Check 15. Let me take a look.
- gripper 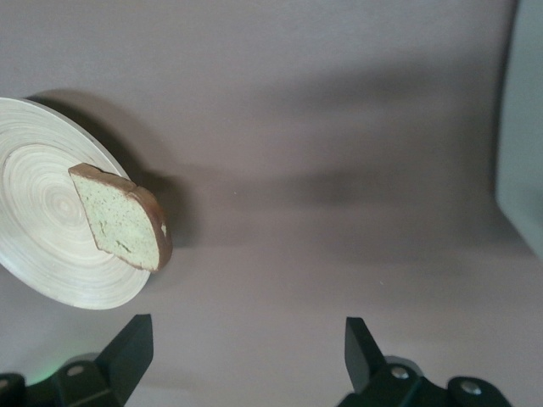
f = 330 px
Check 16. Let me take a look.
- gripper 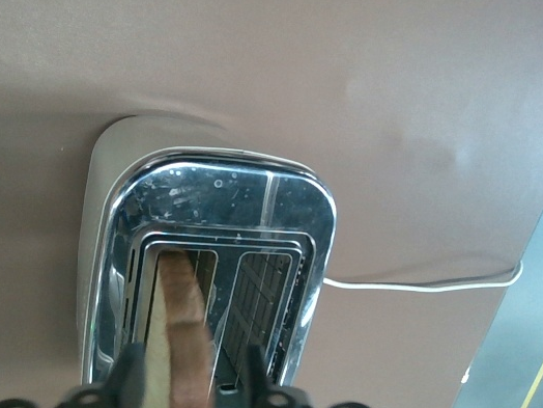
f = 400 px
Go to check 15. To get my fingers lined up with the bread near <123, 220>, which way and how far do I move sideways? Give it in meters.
0.154 left

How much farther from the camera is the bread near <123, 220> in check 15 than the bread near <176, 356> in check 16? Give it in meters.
0.179

